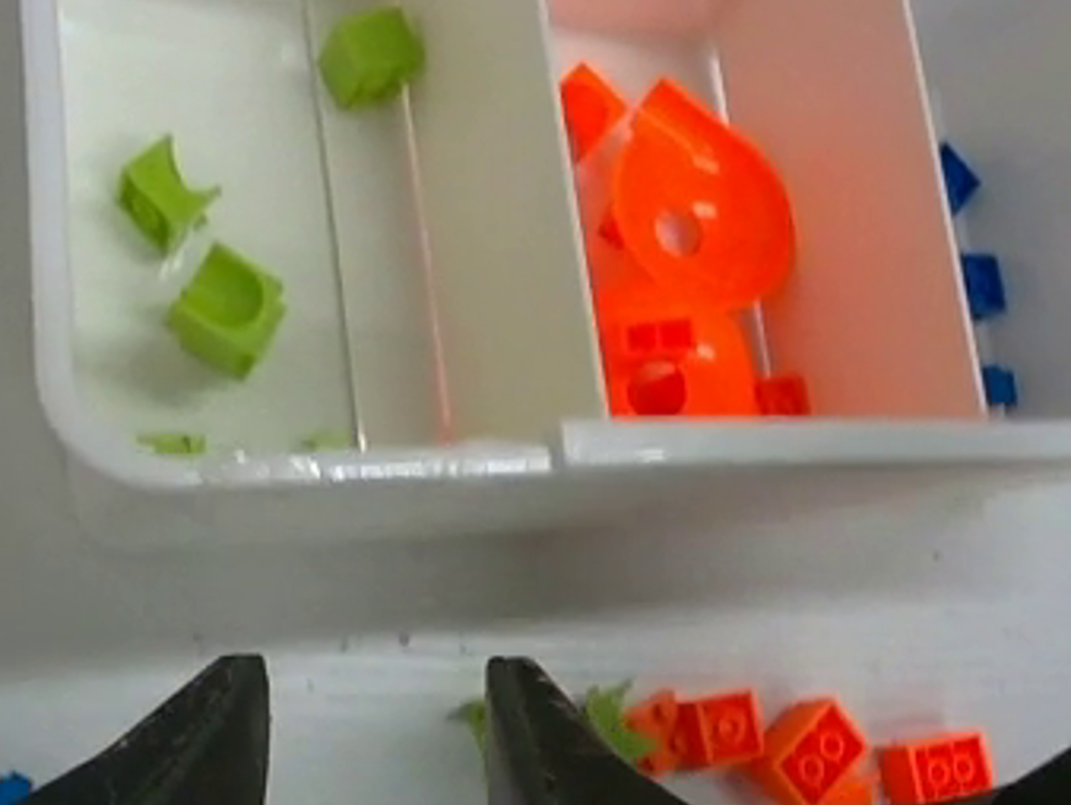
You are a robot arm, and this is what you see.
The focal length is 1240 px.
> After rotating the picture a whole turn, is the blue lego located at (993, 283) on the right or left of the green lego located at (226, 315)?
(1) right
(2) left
1
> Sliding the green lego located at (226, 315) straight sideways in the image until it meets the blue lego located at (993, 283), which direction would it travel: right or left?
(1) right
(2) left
1
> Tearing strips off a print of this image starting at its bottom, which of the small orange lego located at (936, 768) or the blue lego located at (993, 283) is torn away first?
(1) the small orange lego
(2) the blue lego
1
